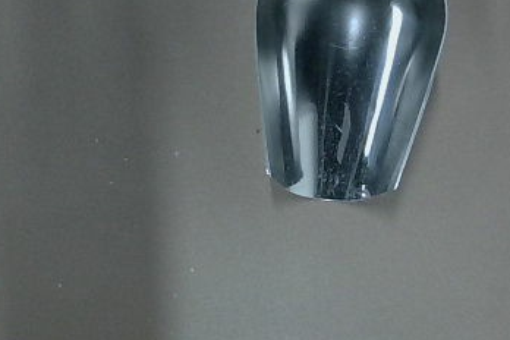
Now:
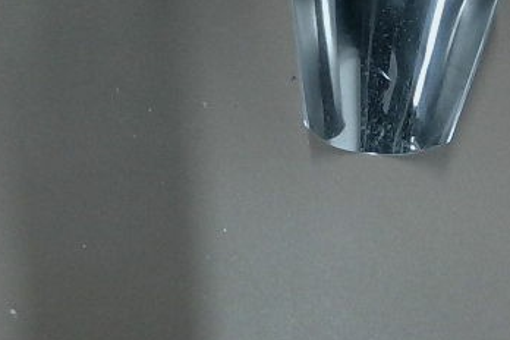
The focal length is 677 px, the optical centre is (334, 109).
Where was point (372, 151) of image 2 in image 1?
[328, 197]
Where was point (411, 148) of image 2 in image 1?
[362, 195]
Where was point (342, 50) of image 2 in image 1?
[301, 106]
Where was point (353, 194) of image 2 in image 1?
[311, 236]
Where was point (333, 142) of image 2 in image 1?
[292, 189]
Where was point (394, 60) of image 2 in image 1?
[348, 116]
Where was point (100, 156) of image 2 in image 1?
[78, 200]
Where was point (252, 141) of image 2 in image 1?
[219, 187]
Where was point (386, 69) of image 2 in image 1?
[340, 123]
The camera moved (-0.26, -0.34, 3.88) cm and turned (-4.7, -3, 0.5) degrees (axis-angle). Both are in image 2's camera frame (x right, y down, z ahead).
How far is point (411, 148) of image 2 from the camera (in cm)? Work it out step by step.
Same point in image 1: (362, 195)
Lens distortion: small
With the camera's turn undone = (362, 195) rotated by (4.7, 3, -0.5) degrees = (398, 139)
Disparity in x = 398 - 411 = -13 px
Pixels from centre = 398 - 334 = 64 px
Depth = (focal length * move right - pixels from centre * move ahead) / disparity = (677 * (-0.26) - 64 * 3.88) / (-13) = (-176.02 - 248.32) / (-13) = -424.34 / (-13) = 32.6 cm
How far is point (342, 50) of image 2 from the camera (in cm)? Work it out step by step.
Same point in image 1: (301, 106)
Lens distortion: small
With the camera's turn undone = (301, 106) rotated by (4.7, 3, -0.5) degrees = (336, 50)
Disparity in x = 336 - 342 = -6 px, too small to triangulate
Depth: about 31.0 cm
